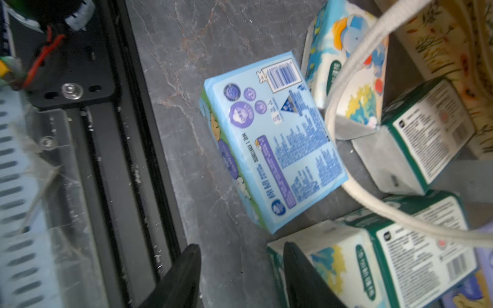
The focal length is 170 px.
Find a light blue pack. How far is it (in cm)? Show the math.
Position in the image: (283, 163)
Opposite edges: (240, 68), (305, 209)
Apparent size = √((305 − 240)² + (209 − 68)²) = 155 px
Real size ≈ 13.4 cm
Distance from the camera = focal length × real size ÷ apparent size = 170 × 13.4 ÷ 155 = 14.7 cm
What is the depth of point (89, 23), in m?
0.175
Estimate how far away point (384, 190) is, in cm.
23.9
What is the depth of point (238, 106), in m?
0.153
